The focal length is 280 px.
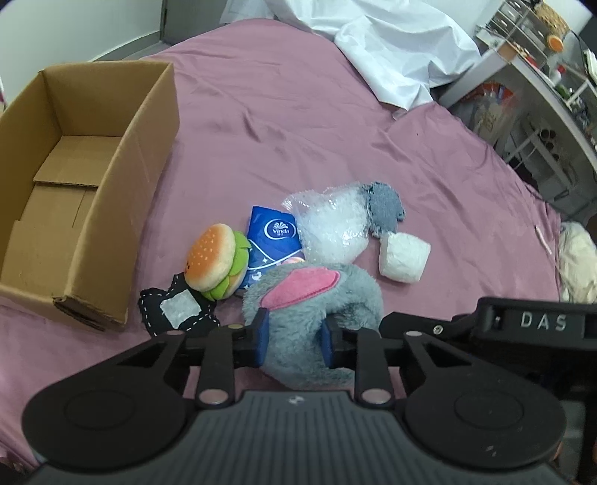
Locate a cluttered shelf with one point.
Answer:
(541, 75)

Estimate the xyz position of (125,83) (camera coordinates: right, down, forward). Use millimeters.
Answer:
(-148, -145, 178)

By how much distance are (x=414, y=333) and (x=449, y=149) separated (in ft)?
1.355

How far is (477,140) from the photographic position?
0.438 metres

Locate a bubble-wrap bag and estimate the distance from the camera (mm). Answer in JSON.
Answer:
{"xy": [332, 228], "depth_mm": 215}

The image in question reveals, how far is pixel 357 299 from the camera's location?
0.148 metres

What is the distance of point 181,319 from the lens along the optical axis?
173 millimetres

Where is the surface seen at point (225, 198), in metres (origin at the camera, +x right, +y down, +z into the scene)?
(-0.062, -0.045, 0.237)

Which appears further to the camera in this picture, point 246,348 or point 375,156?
point 375,156

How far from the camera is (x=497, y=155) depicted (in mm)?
457

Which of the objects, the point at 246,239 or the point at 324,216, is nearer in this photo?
the point at 246,239

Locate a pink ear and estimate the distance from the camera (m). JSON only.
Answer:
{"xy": [301, 288], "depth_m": 0.143}

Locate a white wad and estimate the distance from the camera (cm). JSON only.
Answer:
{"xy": [403, 257], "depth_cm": 22.3}

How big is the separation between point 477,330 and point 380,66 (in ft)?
1.745

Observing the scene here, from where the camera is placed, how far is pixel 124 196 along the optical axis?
0.143 m

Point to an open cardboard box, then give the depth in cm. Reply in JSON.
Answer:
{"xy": [146, 123], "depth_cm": 15.4}

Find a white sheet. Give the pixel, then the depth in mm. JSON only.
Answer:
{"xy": [392, 45], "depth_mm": 502}

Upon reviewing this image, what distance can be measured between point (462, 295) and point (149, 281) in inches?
11.54

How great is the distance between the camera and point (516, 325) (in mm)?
74

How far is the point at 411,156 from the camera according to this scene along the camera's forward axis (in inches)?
13.47

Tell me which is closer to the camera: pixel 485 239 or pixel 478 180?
pixel 485 239

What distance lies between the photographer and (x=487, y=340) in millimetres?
79

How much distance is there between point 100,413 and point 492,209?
48.4 cm
